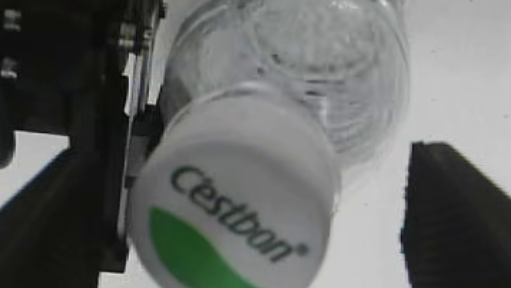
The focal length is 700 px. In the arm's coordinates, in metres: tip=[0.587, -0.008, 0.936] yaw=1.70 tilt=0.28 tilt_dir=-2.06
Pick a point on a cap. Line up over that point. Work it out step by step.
Cap: pixel (232, 225)
Going straight down, the gripper lands at: (254, 198)
Gap right in the image ≈ 0.002 m
Gap up in the image ≈ 0.007 m (as if seen from straight overhead; perspective puts the point's pixel below the landing spot)
Image right, in the arm's axes = (cos(yaw), sin(yaw)) = (cos(1.70), sin(1.70)) = (-0.129, 0.992)
Image up, in the arm's axes = (-sin(yaw), cos(yaw)) = (-0.992, -0.129)
Move = gap right × image right + gap up × image up = 0.002 × (-0.129, 0.992) + 0.007 × (-0.992, -0.129) = (-0.007, 0.001) m
Goal = tip + move = (0.587, -0.008) + (-0.007, 0.001) = (0.580, -0.007) m
Length of the move = √((-0.007)² + 0.001²) = 0.007 m
Lined up already (within 0.02 m)? 0.007 < 0.02, so yes
